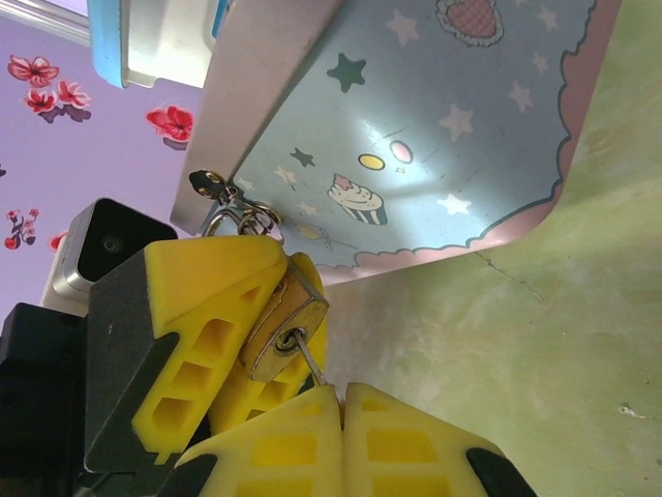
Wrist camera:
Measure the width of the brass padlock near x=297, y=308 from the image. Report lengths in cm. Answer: Best guess: 1.5 centimeters.
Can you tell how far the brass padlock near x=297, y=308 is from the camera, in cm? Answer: Close to 10.7 centimeters.
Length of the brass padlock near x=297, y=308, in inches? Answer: I'd say 1.2 inches.
